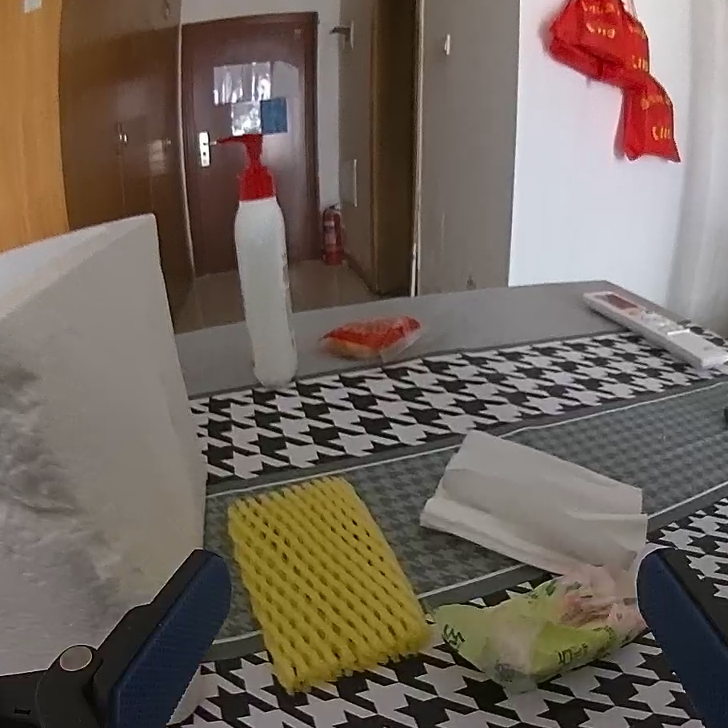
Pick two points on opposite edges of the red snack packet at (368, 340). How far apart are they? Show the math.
True size ≈ 8.8 cm
Edges: (321, 345), (420, 335)
Size in pixels = √((420 - 321)² + (345 - 335)²) = 100 px
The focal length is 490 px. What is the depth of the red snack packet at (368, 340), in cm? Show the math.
Distance from the camera = focal length · true size / size in pixels = 490 · 8.8 / 100 = 43.1 cm
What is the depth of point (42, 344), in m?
0.089
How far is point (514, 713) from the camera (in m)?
0.161
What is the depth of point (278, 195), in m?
3.384
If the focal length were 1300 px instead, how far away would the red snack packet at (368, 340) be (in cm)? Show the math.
Distance from the camera = focal length · true size / size in pixels = 1300 · 8.8 / 100 = 114.4 cm
